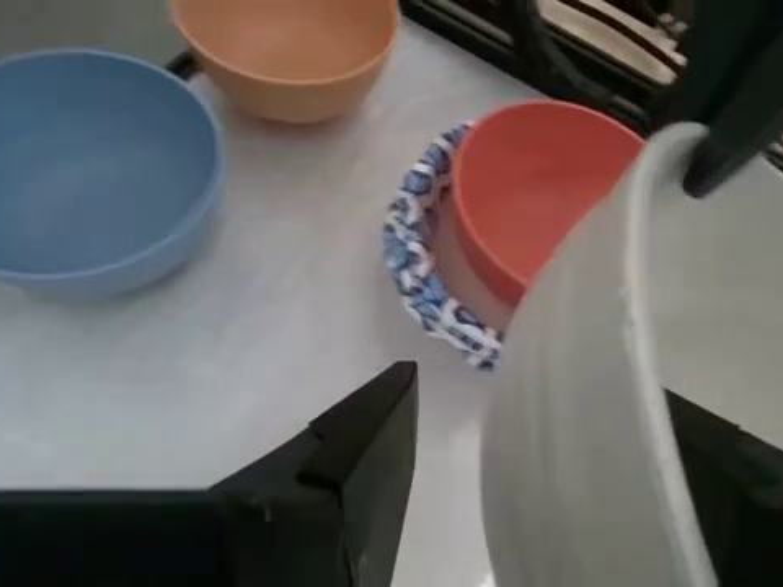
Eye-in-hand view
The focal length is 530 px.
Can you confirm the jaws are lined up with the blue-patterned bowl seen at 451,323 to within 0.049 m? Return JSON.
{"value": false}
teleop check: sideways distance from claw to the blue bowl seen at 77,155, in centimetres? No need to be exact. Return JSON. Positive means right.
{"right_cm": -25}
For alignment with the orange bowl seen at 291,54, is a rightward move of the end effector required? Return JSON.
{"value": false}
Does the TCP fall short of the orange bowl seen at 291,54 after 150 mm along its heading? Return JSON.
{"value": true}
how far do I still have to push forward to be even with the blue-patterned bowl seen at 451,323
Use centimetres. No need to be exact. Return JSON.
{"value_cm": 18}
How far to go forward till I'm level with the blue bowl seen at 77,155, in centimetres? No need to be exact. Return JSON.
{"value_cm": 24}
